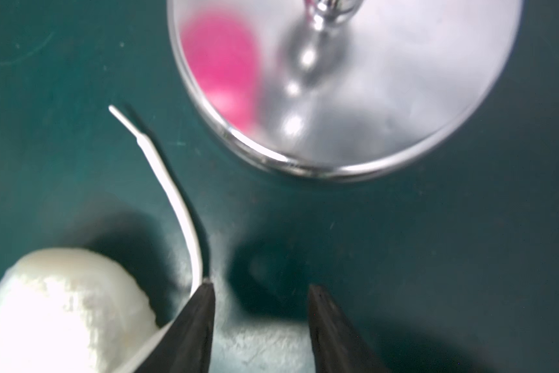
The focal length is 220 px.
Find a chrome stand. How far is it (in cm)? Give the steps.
Location: (342, 84)
Edges: (183, 82), (495, 82)
Size in pixels = 495 − 183 = 312 px
Physical size ≈ 13.5 cm
Distance from the camera = focal length × physical size / size in pixels = 220 × 13.5 / 312 = 9.5 cm
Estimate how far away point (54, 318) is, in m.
0.085
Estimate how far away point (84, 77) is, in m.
0.125
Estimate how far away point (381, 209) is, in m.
0.111
